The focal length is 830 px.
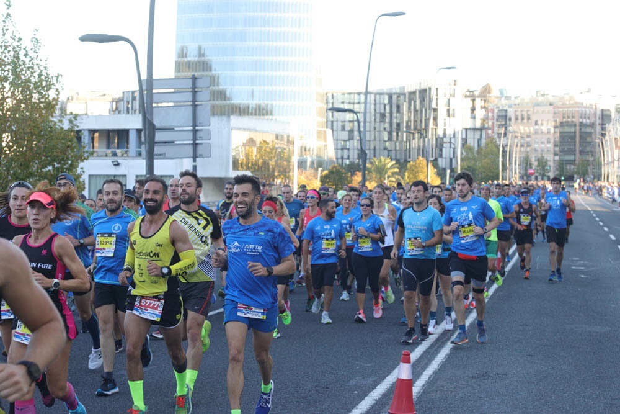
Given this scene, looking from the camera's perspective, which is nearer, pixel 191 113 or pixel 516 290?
pixel 516 290

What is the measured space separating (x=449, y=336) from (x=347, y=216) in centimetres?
336

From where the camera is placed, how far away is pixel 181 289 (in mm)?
7535

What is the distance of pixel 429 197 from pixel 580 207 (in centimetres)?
5795

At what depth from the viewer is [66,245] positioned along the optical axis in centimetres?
609

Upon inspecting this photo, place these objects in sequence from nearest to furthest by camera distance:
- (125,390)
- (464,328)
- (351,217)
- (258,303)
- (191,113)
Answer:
1. (258,303)
2. (125,390)
3. (464,328)
4. (351,217)
5. (191,113)

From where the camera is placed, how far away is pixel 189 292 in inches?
295

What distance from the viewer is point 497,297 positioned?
586 inches

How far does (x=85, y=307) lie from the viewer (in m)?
7.41

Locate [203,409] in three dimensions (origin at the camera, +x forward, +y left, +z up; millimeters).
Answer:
(6988, 902, -1704)

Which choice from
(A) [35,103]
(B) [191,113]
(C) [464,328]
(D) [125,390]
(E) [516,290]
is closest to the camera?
(D) [125,390]

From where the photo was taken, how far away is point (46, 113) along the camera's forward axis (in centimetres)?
2650

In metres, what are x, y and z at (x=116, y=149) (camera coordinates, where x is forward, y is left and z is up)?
(74.06, 17.25, 5.15)

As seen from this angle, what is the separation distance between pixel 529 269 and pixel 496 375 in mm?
10381

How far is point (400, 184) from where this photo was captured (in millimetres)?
23281

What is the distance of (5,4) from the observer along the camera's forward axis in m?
26.6

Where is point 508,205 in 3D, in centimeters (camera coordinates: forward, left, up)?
(1881, -449, 4)

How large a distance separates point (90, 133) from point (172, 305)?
71.1 metres

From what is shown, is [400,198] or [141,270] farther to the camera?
[400,198]

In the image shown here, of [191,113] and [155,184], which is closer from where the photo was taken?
[155,184]

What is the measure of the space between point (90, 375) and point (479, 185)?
1353 inches

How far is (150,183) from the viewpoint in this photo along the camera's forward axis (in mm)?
6703

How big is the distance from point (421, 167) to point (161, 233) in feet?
242
